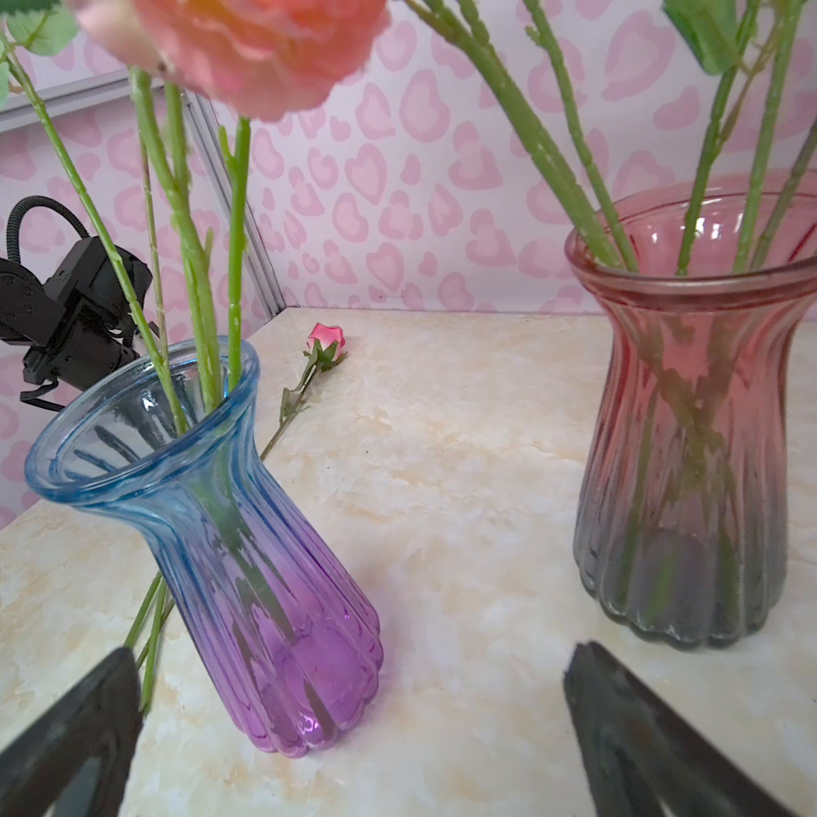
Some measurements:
- fingertips → the vase at (281, 619) (cm): 14.4
